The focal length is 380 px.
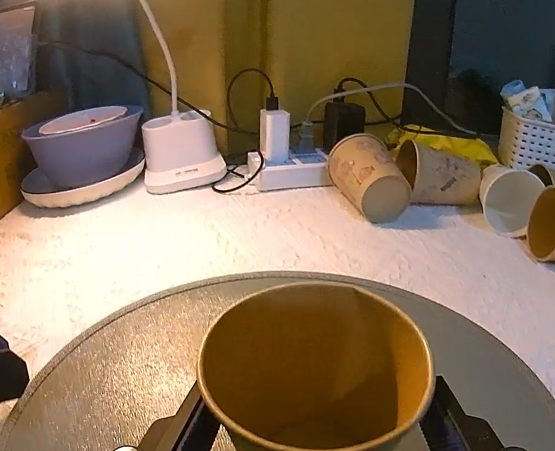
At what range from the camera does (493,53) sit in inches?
17.88

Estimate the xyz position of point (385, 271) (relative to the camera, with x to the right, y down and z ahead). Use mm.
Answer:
(83, 35, 280)

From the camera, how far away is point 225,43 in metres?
0.42

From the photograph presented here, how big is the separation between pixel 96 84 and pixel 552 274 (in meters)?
0.61

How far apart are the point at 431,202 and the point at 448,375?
234 millimetres

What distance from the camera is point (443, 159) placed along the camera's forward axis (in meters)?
0.36

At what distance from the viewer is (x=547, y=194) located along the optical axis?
28.6 centimetres

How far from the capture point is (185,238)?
332mm

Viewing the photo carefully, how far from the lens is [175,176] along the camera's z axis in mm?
437

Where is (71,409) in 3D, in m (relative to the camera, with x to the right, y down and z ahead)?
(-0.118, 0.095, 0.166)

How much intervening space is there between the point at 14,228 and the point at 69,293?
0.18 m

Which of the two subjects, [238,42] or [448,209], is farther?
[238,42]

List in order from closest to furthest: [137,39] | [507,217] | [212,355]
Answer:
[212,355] → [507,217] → [137,39]

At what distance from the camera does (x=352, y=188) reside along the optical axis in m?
0.35

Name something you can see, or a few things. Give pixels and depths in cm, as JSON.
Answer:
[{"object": "white basket", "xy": [540, 138], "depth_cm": 34.6}, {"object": "tan paper cup", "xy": [316, 403], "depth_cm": 14.3}, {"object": "round grey mat", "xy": [507, 372], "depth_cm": 17.6}, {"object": "desk lamp", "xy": [179, 153], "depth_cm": 45.4}, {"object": "white tablecloth", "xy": [81, 263], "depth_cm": 29.7}, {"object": "purple bowl", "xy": [81, 141], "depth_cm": 37.4}]

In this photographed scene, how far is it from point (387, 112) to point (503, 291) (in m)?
0.29

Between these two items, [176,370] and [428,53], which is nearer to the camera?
[176,370]

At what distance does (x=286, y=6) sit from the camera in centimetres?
39.5
